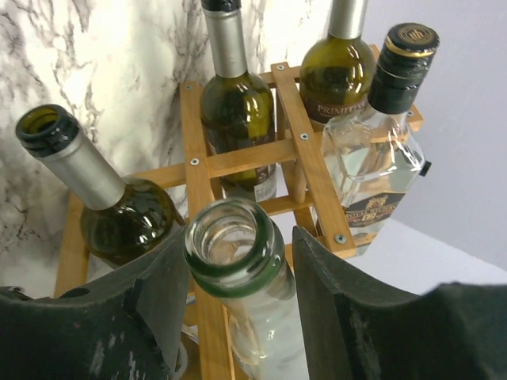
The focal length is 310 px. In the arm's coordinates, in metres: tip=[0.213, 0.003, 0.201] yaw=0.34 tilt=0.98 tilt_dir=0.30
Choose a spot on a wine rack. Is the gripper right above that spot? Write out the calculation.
Wine rack: pixel (295, 150)
Spot straight below the gripper: (20, 103)
Offset right in the image ≈ 0.137 m
Offset up in the image ≈ -0.077 m
Image right, in the arm's axes = (cos(yaw), sin(yaw)) = (cos(0.34), sin(0.34)) = (0.943, 0.333)
Image up, in the arm's axes = (-sin(yaw), cos(yaw)) = (-0.333, 0.943)
Move = offset right × image right + offset up × image up = 0.137 × (0.943, 0.333) + (-0.077) × (-0.333, 0.943) = (0.155, -0.027) m
New position = tip + move = (0.213, 0.003) + (0.155, -0.027) = (0.368, -0.024) m
Length of the move = √(0.155² + (-0.027)²) = 0.157 m
Lined up (within 0.02 m)? 0.157 ≥ 0.02, so no
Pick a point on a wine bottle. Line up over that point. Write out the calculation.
Wine bottle: pixel (236, 100)
Spot straight below the gripper: (20, 103)
Offset right in the image ≈ 0.131 m
Offset up in the image ≈ -0.042 m
Image right, in the arm's axes = (cos(yaw), sin(yaw)) = (cos(0.34), sin(0.34)) = (0.943, 0.333)
Image up, in the arm's axes = (-sin(yaw), cos(yaw)) = (-0.333, 0.943)
Move = offset right × image right + offset up × image up = 0.131 × (0.943, 0.333) + (-0.042) × (-0.333, 0.943) = (0.138, 0.004) m
New position = tip + move = (0.213, 0.003) + (0.138, 0.004) = (0.351, 0.007) m
Length of the move = √(0.138² + 0.004²) = 0.138 m
Lined up before the move (within 0.02 m)? 0.138 ≥ 0.02, so no
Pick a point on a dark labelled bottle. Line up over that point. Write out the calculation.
Dark labelled bottle: pixel (129, 214)
Spot straight below the gripper: (20, 103)
Offset right in the image ≈ -0.007 m (as if seen from straight overhead; perspective puts the point's pixel right of the landing spot)
Offset up in the image ≈ -0.055 m
Image right, in the arm's axes = (cos(yaw), sin(yaw)) = (cos(0.34), sin(0.34)) = (0.943, 0.333)
Image up, in the arm's axes = (-sin(yaw), cos(yaw)) = (-0.333, 0.943)
Move = offset right × image right + offset up × image up = -0.007 × (0.943, 0.333) + (-0.055) × (-0.333, 0.943) = (0.012, -0.054) m
New position = tip + move = (0.213, 0.003) + (0.012, -0.054) = (0.225, -0.051) m
Length of the move = √(0.012² + (-0.054)²) = 0.055 m
Lined up before the move (within 0.02 m)? 0.055 ≥ 0.02, so no
